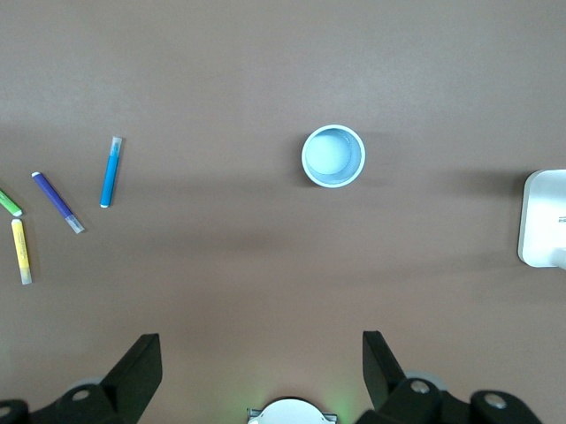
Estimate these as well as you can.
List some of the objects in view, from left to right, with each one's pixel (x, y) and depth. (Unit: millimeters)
green marker: [5, 201], 631 mm
yellow marker: [19, 241], 648 mm
blue marker: [39, 178], 616 mm
blue marker: [112, 163], 603 mm
light blue cup: [332, 156], 575 mm

